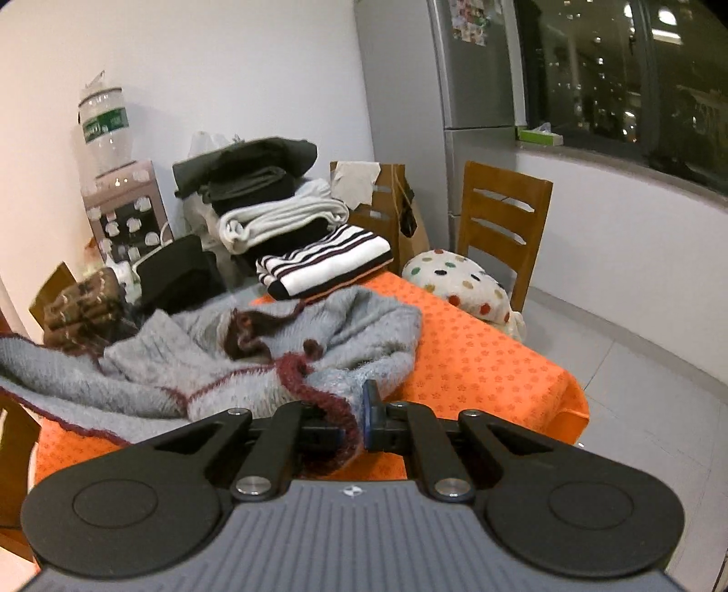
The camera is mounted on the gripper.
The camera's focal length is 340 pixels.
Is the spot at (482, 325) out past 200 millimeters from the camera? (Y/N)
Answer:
Y
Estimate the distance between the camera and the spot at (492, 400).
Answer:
The camera sees the spot at (492, 400) at a depth of 389 millimeters.
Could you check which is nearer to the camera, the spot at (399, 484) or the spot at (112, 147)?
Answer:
In the comparison between the spot at (399, 484) and the spot at (112, 147), the closer to the camera is the spot at (399, 484).
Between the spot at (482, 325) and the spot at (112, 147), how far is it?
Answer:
The vector from the spot at (112, 147) to the spot at (482, 325) has a length of 1207 millimeters.
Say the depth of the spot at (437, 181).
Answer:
The spot at (437, 181) appears at a camera distance of 1374 millimeters.
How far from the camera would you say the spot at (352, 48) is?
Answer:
The camera is separated from the spot at (352, 48) by 1304 millimeters.
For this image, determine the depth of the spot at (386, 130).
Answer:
The spot at (386, 130) sits 1470 millimeters from the camera.
